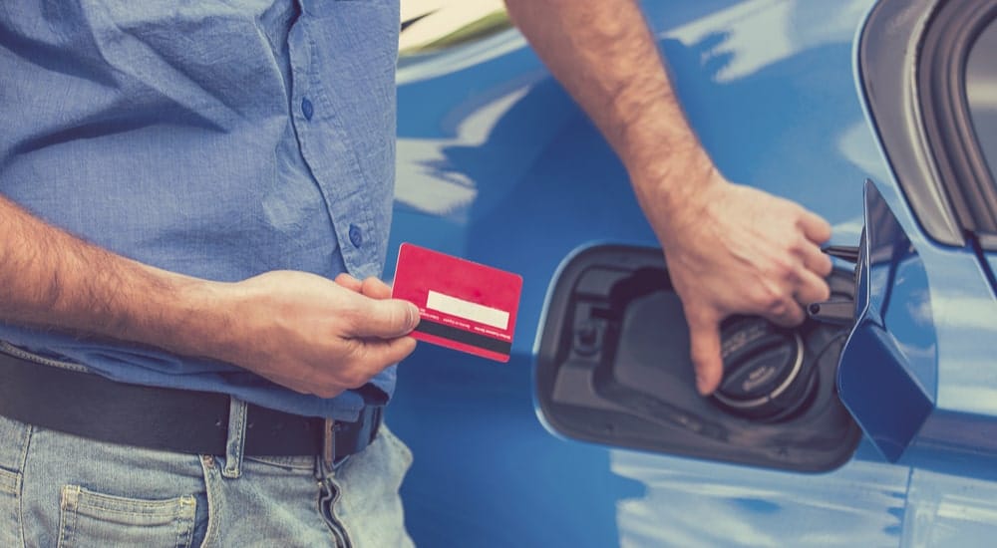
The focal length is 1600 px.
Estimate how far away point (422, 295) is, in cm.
95.6
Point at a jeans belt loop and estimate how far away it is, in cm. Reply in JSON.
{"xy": [235, 438], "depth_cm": 96.6}
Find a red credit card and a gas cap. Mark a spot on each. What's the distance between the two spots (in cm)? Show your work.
Red credit card: pixel (459, 301), depth ≈ 95.7 cm
Gas cap: pixel (763, 370), depth ≈ 104.5 cm
Difference across the image ≈ 20.1 cm
Depth difference = 104.5 - 95.7 = 8.8 cm
Straight-line distance = √(difference across the image² + depth difference²) = √(20.1² + 8.8²) = 21.9 cm
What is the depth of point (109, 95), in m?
0.924
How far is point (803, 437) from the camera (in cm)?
101.1
